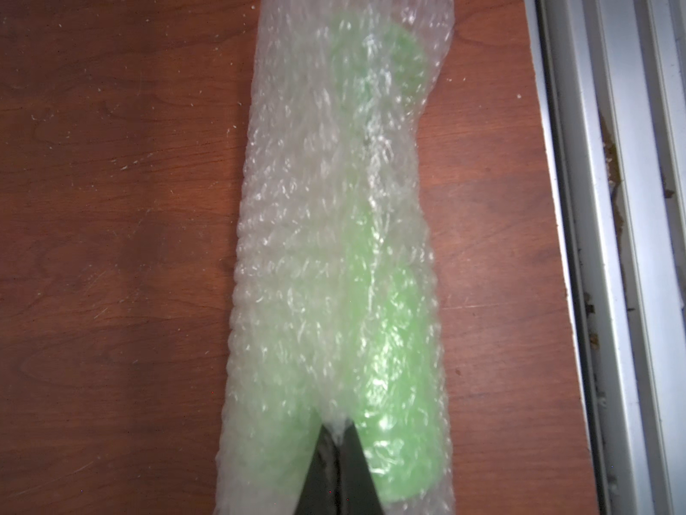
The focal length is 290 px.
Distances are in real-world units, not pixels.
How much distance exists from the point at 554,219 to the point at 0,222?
353 mm

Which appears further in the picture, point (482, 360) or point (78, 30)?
point (78, 30)

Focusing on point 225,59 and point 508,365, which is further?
point 225,59

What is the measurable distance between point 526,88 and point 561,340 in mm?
144

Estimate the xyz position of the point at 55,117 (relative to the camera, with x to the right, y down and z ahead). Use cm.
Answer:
(-19.3, -8.8, 19.3)

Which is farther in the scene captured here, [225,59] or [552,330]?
[225,59]

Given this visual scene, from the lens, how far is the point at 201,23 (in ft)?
0.632

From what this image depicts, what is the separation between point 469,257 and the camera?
172 millimetres

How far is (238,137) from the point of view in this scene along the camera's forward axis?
18.4 centimetres

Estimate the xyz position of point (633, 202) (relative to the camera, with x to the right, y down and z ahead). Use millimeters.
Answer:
(173, -30, 173)

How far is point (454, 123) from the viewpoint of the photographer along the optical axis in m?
0.179

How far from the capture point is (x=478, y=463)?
162mm

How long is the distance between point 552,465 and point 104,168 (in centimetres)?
32.0

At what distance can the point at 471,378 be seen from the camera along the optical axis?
6.54 inches

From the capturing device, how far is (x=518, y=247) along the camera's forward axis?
17.1 cm

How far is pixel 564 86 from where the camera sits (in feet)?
0.609

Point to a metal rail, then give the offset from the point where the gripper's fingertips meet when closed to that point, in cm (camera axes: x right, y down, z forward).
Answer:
[647, 222], offset (18.0, -7.1, 7.7)

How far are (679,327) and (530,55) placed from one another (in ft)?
0.568
